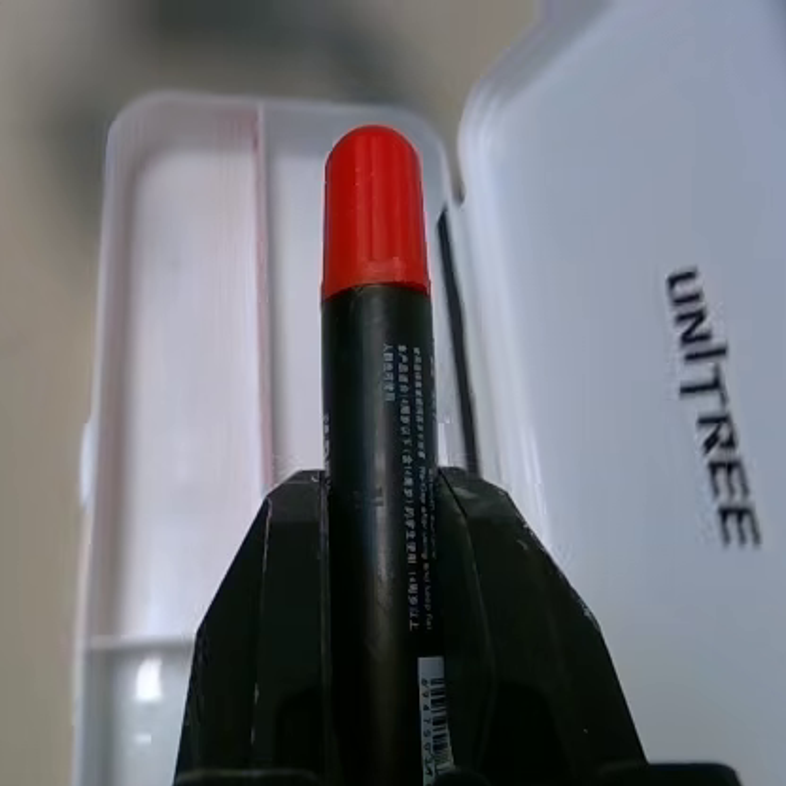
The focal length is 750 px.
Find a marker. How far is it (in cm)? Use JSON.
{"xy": [376, 310], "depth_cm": 11.7}
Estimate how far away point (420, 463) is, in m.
0.113
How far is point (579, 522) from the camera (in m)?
0.155
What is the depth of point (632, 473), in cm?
14.8
